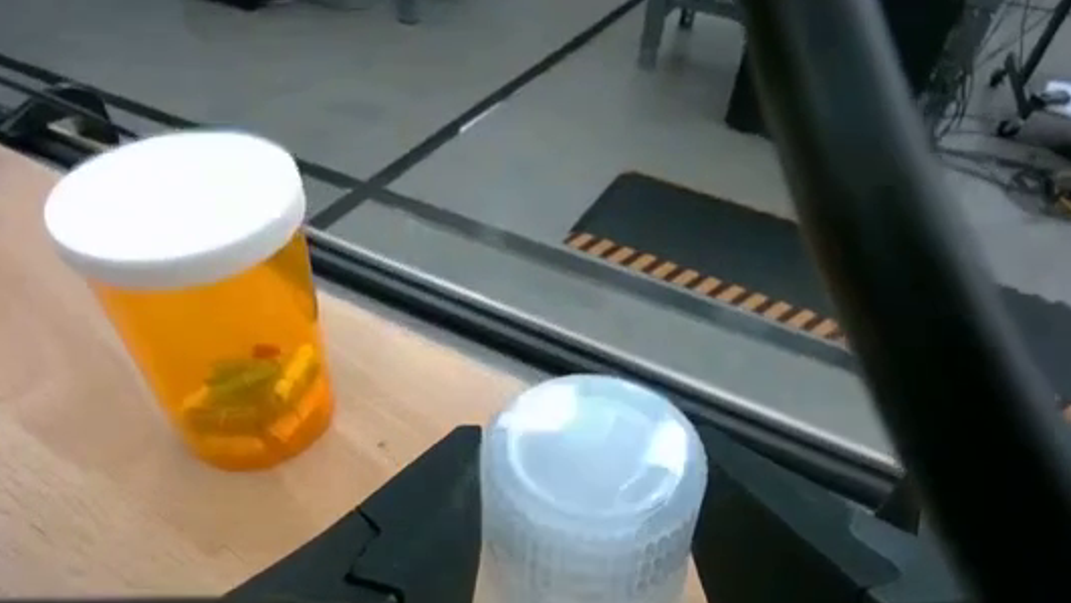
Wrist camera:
Width of the orange white-capped bottle @ column 206, row 295 please. I need it in cm.

~4.4 cm

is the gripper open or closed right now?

it's closed around a translucent capped object.

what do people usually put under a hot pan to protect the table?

a trivet

What's your best estimate of how long the orange white-capped bottle @ column 206, row 295 is? I need it in cm.

~7.7 cm

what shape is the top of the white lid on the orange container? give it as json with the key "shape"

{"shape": "round"}

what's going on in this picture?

a gripper is holding a translucent white-capped object over a wooden tabletop, next to an orange pill bottle with a white lid, with a workshop-like floor in the background.

